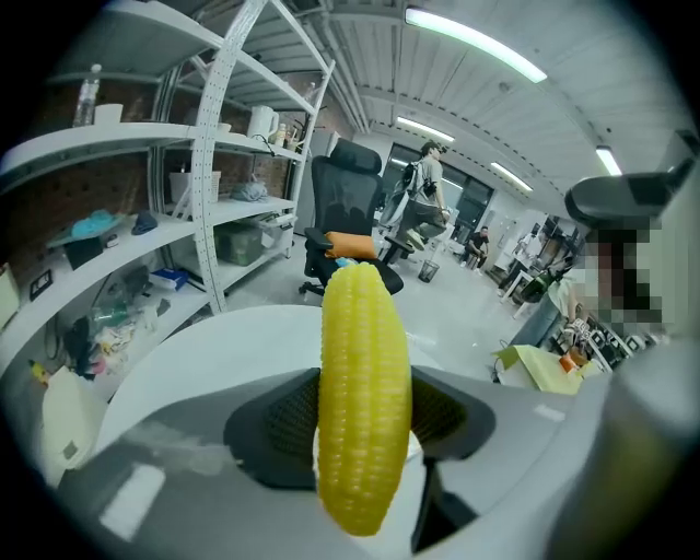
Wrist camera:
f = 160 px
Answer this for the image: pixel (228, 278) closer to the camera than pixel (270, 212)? yes
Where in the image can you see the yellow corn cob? (364, 394)
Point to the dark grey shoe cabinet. I can't answer that: there isn't a dark grey shoe cabinet in the photo.
